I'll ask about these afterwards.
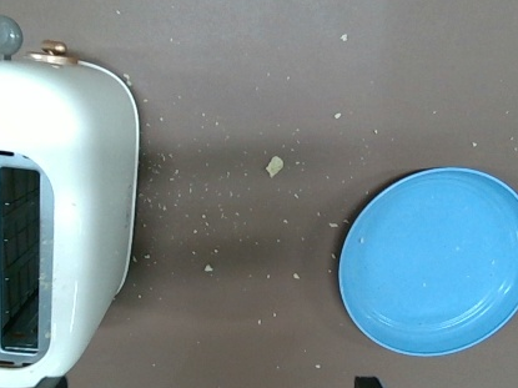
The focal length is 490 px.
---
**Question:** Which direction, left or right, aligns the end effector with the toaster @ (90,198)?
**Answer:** Left

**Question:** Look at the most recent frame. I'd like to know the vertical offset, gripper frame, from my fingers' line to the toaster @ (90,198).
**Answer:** 2.1 in up

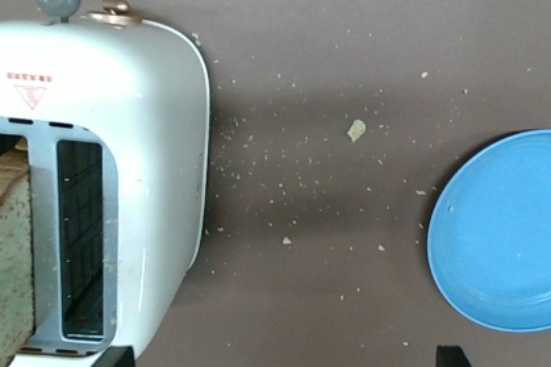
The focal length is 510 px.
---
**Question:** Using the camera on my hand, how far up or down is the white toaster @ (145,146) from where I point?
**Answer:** 2.4 in up

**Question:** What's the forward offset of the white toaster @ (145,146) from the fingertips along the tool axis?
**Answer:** 5.0 in

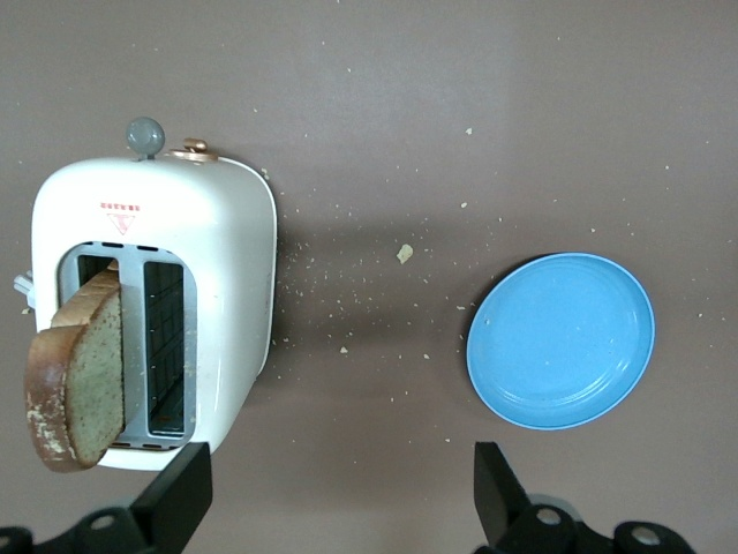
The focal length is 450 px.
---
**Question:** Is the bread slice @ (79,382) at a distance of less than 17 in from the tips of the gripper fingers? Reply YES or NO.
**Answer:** YES

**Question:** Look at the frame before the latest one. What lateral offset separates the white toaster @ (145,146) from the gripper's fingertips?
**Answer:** 3.5 in to the left

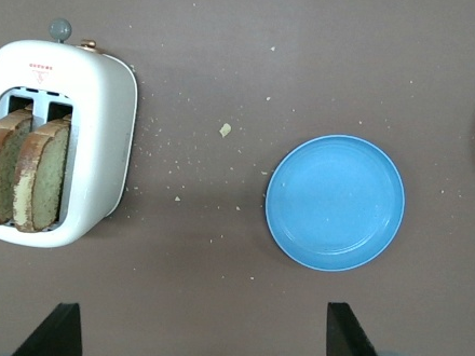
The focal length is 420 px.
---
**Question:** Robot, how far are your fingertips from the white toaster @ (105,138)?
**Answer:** 13.1 in

